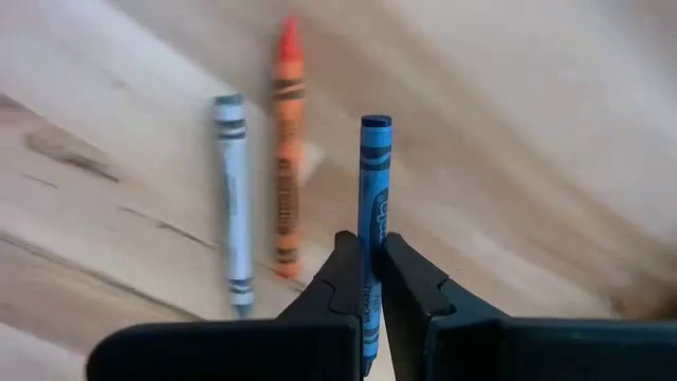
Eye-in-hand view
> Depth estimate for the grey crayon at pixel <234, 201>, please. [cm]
12.9
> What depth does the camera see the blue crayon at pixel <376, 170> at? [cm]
9.5
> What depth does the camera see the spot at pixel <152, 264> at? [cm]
13.6
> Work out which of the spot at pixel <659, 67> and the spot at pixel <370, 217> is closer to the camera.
spot at pixel <370, 217>
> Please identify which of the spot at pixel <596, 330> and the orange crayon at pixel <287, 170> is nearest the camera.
spot at pixel <596, 330>
